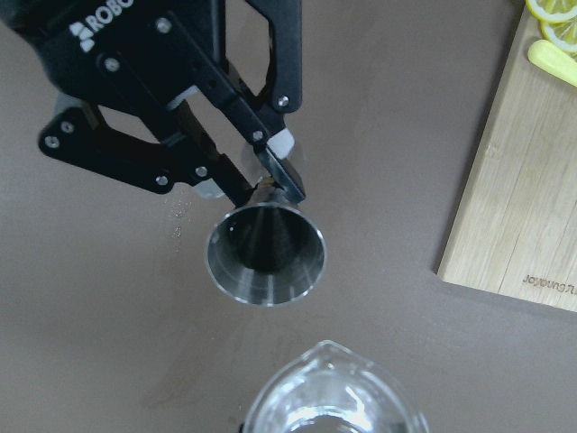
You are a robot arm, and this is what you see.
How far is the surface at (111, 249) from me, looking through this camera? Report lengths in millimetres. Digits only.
454
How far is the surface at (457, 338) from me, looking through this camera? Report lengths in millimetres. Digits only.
477
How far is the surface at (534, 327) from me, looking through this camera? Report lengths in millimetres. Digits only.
474
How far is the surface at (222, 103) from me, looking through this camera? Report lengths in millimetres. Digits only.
159
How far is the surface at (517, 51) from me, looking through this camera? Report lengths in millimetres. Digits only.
394
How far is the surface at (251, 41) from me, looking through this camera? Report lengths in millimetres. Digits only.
408
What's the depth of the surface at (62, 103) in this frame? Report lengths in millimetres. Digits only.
164
